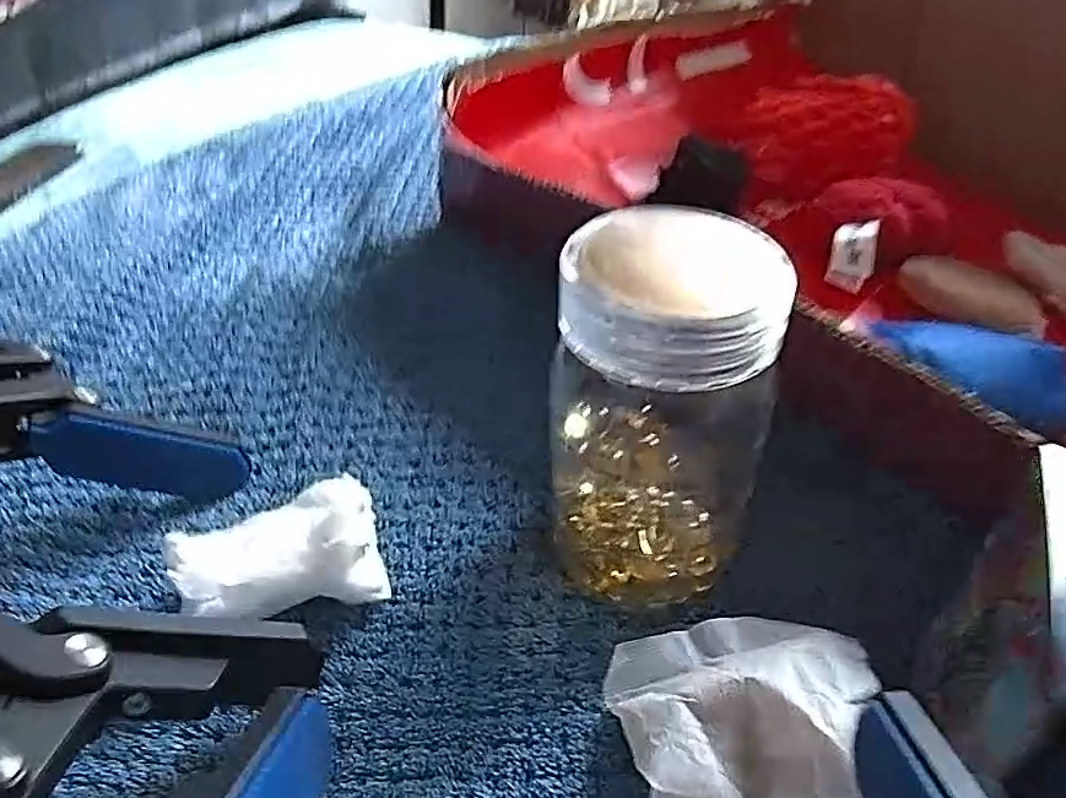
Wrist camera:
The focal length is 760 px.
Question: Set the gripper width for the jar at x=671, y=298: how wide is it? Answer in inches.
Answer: The jar at x=671, y=298 is approximately 1.6 inches in width.

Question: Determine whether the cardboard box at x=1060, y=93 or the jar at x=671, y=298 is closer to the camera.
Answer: Out of the cardboard box at x=1060, y=93 and the jar at x=671, y=298, closest to the camera is the jar.

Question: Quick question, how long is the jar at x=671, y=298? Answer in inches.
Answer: The actual length of the jar at x=671, y=298 is close to 3.1 inches.

